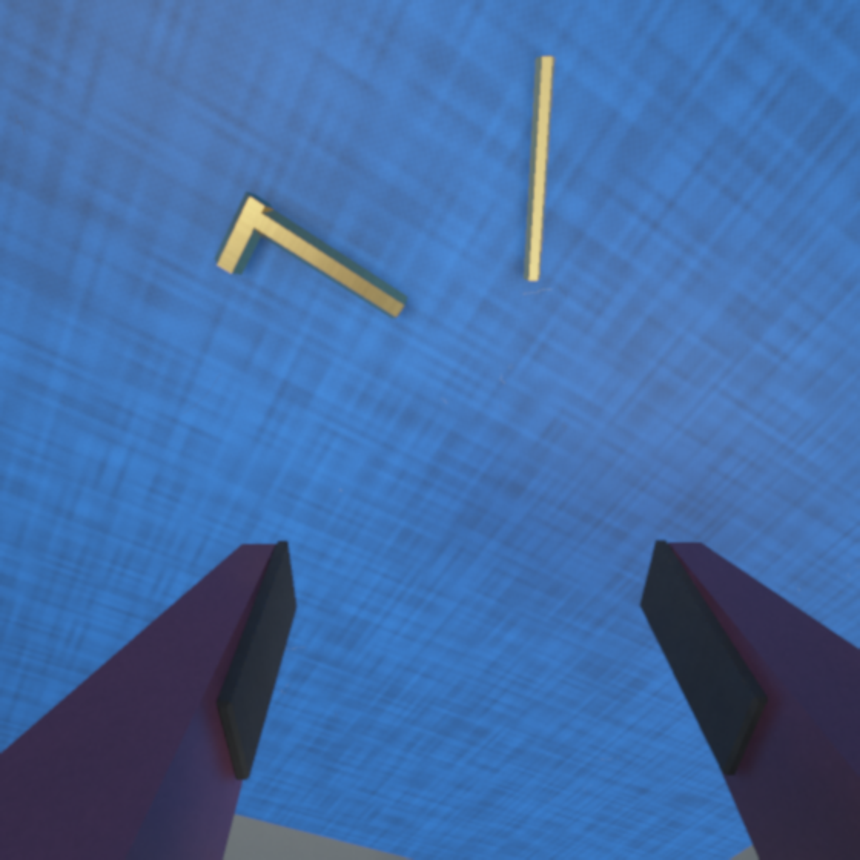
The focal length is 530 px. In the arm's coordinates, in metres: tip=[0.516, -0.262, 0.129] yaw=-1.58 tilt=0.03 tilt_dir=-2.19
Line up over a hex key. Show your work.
Hex key: at (304, 249)
Spot straight below the gripper: (441, 386)
Gap right in the picture ≈ -0.037 m
Gap up in the picture ≈ 0.043 m
Picture right, in the arm's axes = (cos(yaw), sin(yaw)) = (cos(-1.58), sin(-1.58)) = (-0.009, -1.000)
Picture up, in the arm's axes = (-sin(yaw), cos(yaw)) = (1.000, -0.009)
Move = gap right × picture right + gap up × picture up = -0.037 × (-0.009, -1.000) + 0.043 × (1.000, -0.009) = (0.043, 0.037) m
Goal = tip + move = (0.516, -0.262) + (0.043, 0.037) = (0.559, -0.225) m
Length of the move = √(0.043² + 0.037²) = 0.057 m
Lined up before the move (within 0.02 m)? 0.057 ≥ 0.02, so no
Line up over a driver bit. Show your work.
Driver bit: at (538, 165)
Spot straight below the gripper: (441, 386)
Gap right in the picture ≈ 0.024 m
Gap up in the picture ≈ 0.062 m
Picture right, in the arm's axes = (cos(yaw), sin(yaw)) = (cos(-1.58), sin(-1.58)) = (-0.009, -1.000)
Picture up, in the arm's axes = (-sin(yaw), cos(yaw)) = (1.000, -0.009)
Move = gap right × picture right + gap up × picture up = 0.024 × (-0.009, -1.000) + 0.062 × (1.000, -0.009) = (0.062, -0.025) m
Goal = tip + move = (0.516, -0.262) + (0.062, -0.025) = (0.578, -0.287) m
Length of the move = √(0.062² + (-0.025)²) = 0.067 m
Lined up before the move (within 0.02 m)? 0.067 ≥ 0.02, so no
